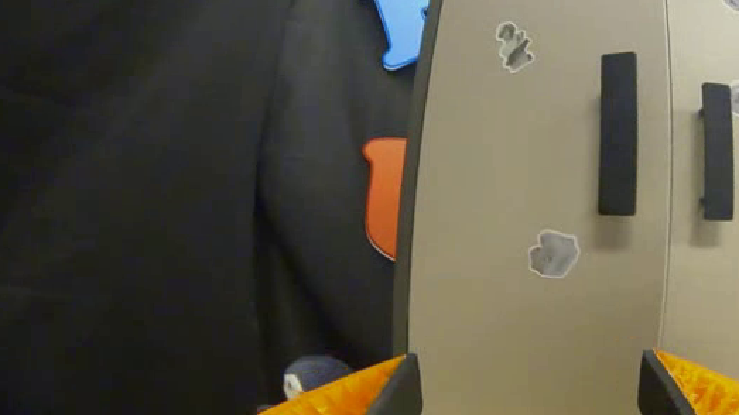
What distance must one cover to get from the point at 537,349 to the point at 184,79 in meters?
0.86

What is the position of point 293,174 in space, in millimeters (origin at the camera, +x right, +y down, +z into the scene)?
(-182, -82, 1054)

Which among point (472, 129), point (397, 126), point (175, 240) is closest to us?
point (472, 129)

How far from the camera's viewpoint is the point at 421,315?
0.45 meters

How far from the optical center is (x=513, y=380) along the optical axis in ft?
1.25

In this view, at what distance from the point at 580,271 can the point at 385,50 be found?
918 millimetres

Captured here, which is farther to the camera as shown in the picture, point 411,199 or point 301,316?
point 301,316

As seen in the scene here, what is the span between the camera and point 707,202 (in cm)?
29.5

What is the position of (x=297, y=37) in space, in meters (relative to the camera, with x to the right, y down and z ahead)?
(-0.217, -0.479, 1.100)

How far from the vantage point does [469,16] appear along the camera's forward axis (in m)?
0.43

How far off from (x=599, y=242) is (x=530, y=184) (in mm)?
85

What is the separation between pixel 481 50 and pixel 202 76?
0.70 metres

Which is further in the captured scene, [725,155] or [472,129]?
[472,129]

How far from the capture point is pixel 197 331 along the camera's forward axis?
91.6 cm

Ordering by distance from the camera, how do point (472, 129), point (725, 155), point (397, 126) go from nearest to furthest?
1. point (725, 155)
2. point (472, 129)
3. point (397, 126)

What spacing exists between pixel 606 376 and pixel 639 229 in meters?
0.15

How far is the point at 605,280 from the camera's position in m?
0.33

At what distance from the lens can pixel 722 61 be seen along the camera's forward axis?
0.31 metres

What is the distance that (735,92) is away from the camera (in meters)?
0.30

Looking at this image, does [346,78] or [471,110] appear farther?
[346,78]

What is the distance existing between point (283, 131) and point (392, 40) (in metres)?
0.38

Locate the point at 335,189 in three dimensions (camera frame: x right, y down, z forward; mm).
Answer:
(-80, -44, 1047)

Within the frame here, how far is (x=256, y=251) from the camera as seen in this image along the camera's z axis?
1.07 m
